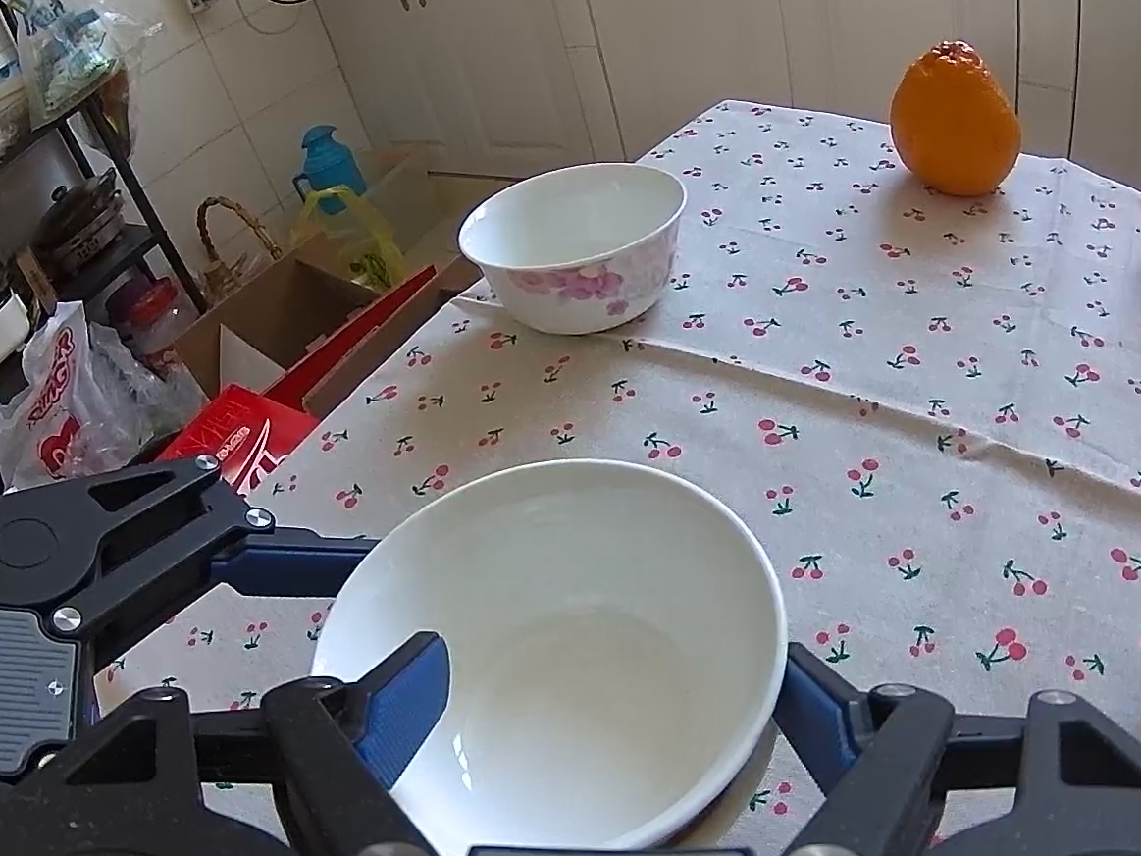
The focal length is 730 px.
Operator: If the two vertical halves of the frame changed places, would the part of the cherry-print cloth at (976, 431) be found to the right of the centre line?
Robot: No.
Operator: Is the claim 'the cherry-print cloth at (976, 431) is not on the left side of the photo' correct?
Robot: Yes.
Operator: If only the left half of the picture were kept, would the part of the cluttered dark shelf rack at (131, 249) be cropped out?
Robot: No.
